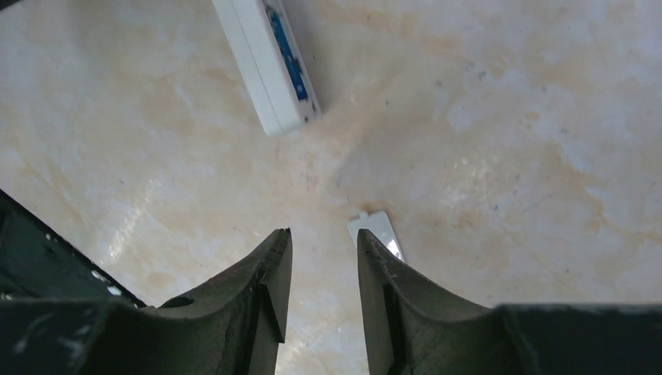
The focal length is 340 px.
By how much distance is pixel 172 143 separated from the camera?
204 millimetres

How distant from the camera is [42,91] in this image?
213 millimetres

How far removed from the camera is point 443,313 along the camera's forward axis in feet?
0.212

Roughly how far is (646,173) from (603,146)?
24 millimetres

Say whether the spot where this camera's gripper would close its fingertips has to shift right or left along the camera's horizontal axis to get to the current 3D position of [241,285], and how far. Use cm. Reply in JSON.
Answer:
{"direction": "left", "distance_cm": 1.8}

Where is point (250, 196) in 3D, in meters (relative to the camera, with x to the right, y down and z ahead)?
(-0.049, 0.004, 0.204)

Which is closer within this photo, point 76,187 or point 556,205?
point 556,205

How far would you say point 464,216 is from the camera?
180 mm

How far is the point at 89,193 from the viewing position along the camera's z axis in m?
0.231

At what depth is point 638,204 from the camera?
0.525 ft

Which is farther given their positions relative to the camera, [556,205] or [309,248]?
[309,248]

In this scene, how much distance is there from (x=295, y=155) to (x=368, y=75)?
58mm

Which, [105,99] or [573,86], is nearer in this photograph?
[573,86]

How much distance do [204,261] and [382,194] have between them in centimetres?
13.1

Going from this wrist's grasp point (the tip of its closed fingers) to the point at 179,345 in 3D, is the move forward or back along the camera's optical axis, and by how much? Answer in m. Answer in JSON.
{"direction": "back", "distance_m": 0.103}

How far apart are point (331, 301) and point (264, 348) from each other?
0.134m

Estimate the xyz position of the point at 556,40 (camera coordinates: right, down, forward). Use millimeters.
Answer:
(99, -66, 146)

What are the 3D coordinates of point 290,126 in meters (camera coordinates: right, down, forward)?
(-0.018, -0.028, 0.148)

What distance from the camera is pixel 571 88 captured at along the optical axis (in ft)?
0.495

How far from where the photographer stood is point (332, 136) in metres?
0.182

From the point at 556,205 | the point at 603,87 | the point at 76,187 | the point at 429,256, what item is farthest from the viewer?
the point at 76,187

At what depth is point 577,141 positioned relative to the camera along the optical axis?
157 millimetres

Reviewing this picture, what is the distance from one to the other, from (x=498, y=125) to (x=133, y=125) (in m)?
0.208

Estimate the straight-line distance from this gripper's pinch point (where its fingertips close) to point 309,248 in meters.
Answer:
0.061

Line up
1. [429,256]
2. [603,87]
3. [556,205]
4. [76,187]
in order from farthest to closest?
[76,187] → [429,256] → [556,205] → [603,87]

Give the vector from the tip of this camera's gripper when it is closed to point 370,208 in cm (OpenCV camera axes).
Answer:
(2.6, -1.0, 4.1)

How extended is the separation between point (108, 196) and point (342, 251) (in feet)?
0.537
